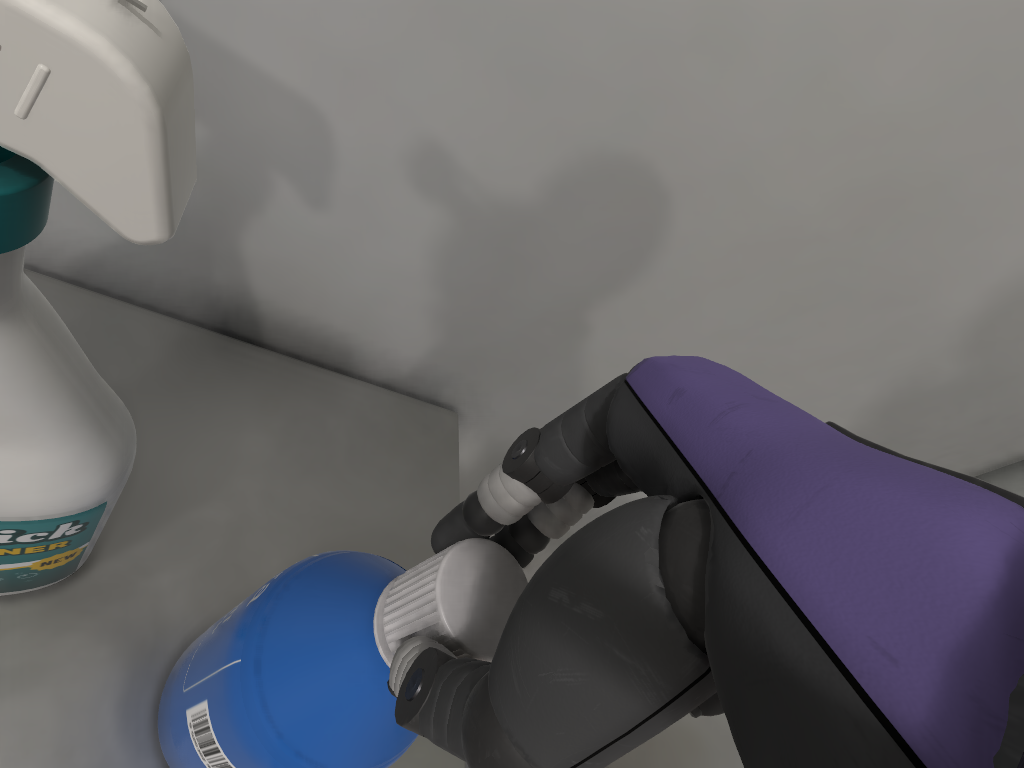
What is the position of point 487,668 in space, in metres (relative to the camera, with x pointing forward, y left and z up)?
(0.111, 0.005, -0.055)

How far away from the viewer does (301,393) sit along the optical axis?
388 millimetres

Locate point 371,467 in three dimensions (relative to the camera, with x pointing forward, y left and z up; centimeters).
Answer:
(39.3, 9.7, -5.8)

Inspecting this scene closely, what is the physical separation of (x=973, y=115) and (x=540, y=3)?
0.746 feet

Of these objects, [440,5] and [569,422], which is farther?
[440,5]

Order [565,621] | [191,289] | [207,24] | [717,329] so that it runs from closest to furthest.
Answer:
[565,621], [207,24], [191,289], [717,329]

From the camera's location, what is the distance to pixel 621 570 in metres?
0.080

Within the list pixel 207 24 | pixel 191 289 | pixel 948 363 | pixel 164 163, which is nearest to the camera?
pixel 164 163

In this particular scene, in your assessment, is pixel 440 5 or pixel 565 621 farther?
pixel 440 5

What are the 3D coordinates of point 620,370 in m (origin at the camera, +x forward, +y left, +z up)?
(0.444, -0.085, 0.011)

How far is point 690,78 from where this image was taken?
10.22 inches

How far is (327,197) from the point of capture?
0.976 ft

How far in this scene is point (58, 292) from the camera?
1.055ft

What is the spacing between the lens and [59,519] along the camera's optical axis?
0.191 meters

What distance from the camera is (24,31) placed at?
83 mm

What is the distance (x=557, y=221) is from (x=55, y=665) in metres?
0.317

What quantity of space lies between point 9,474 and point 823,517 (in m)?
0.211

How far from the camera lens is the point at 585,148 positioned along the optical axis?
285 millimetres

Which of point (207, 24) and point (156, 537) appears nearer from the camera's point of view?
point (207, 24)

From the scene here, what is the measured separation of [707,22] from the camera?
0.789ft

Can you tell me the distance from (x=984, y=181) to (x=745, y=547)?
14.61 inches

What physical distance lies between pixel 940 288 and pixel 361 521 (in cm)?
42.2

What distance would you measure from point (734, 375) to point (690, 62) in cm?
20.4
